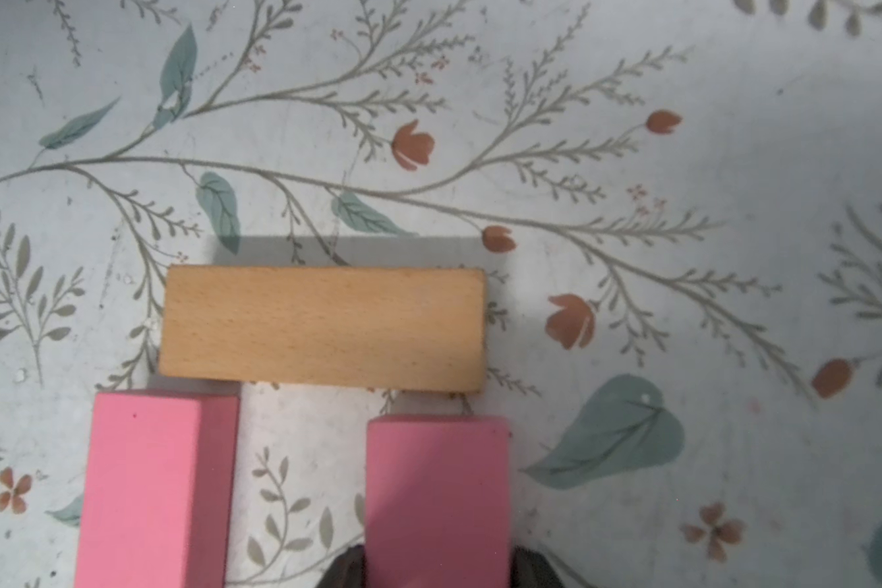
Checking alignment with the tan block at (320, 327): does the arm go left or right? left
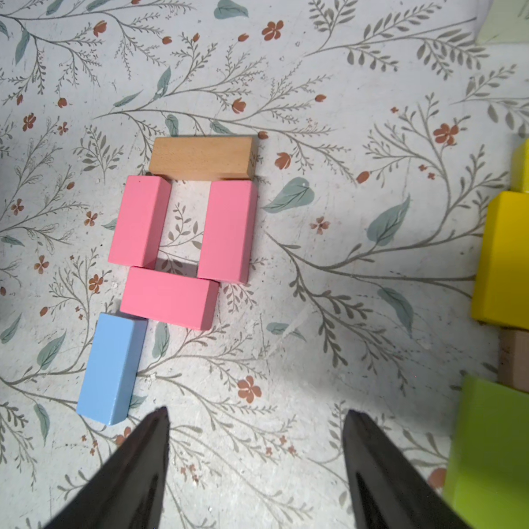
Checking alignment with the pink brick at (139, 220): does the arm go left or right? left
